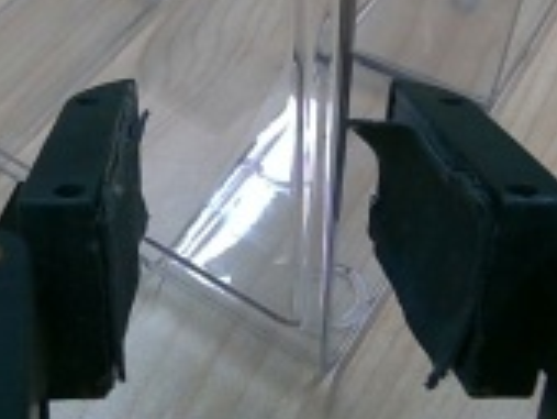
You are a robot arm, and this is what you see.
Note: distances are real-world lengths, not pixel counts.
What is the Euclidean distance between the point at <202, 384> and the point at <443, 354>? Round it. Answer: The point at <202, 384> and the point at <443, 354> are 7 cm apart.
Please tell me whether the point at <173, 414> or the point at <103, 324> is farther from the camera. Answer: Measured from the camera, the farther of the point at <173, 414> and the point at <103, 324> is the point at <173, 414>.
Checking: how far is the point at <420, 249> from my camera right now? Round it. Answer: The camera's distance to the point at <420, 249> comes out to 10 cm.
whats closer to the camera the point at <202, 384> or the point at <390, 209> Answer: Comparing the point at <202, 384> with the point at <390, 209>, the nearer to the camera is the point at <390, 209>.
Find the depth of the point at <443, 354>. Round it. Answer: The camera sees the point at <443, 354> at a depth of 10 cm.
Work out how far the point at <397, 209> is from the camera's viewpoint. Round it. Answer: Seen from the camera, the point at <397, 209> lies at a depth of 11 cm.
